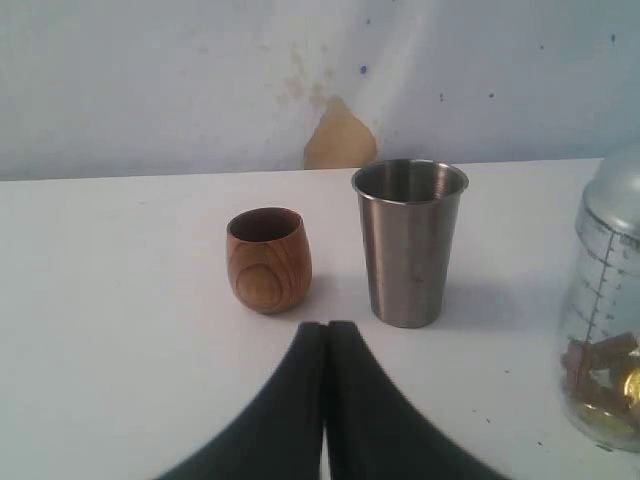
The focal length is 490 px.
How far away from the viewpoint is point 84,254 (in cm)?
52.4

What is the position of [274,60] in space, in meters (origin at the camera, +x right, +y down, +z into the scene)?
(-0.058, -0.210, 0.659)

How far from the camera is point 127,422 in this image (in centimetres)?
32.4

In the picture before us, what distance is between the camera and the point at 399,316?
39.1 centimetres

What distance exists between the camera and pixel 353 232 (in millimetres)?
544

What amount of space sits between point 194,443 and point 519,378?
221 millimetres

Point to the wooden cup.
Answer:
[267,258]

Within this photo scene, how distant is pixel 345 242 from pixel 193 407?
244mm

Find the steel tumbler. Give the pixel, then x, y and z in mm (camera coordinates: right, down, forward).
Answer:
[409,241], at (65, 17, 353)

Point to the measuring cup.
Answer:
[609,320]

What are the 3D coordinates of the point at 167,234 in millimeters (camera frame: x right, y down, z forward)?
(-170, 18, 557)

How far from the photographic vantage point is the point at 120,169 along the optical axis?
73.7cm

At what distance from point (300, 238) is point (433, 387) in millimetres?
148

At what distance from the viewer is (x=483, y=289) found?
43.7 centimetres

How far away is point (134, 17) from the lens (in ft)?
2.09

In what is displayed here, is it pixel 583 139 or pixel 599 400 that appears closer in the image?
pixel 599 400

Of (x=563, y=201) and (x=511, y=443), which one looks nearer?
(x=511, y=443)

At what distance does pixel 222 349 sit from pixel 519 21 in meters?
0.54

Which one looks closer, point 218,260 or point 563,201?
point 218,260

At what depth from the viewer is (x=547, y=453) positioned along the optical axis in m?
0.29
